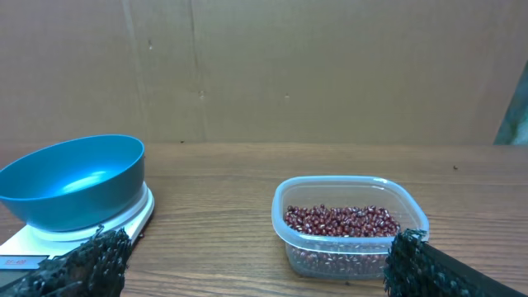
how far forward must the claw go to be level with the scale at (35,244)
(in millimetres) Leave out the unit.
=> 170
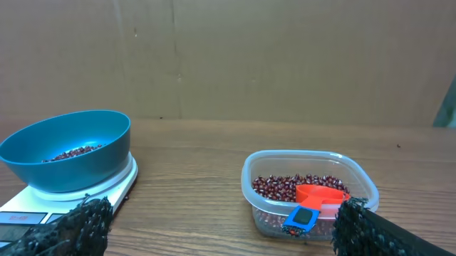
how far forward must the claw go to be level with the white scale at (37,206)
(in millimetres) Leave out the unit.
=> 169
